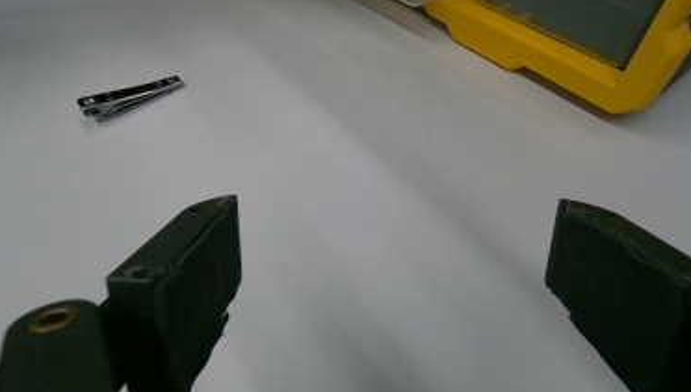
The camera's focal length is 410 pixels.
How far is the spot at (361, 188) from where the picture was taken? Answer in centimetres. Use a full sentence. The z-distance from the camera to the spot at (361, 188) is 20.2 cm.
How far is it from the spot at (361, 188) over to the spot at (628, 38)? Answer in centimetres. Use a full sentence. The segment joining the spot at (361, 188) and the spot at (628, 38) has a length of 15.9 cm.
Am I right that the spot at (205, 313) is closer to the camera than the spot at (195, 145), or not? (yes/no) yes
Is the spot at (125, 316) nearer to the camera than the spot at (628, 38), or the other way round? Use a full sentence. Out of the spot at (628, 38) and the spot at (125, 316), closest to the camera is the spot at (125, 316).
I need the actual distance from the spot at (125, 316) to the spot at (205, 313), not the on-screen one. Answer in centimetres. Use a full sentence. The distance from the spot at (125, 316) to the spot at (205, 313) is 1.5 cm.
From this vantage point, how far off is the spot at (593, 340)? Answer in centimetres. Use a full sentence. The depth of the spot at (593, 340) is 8.3 cm.
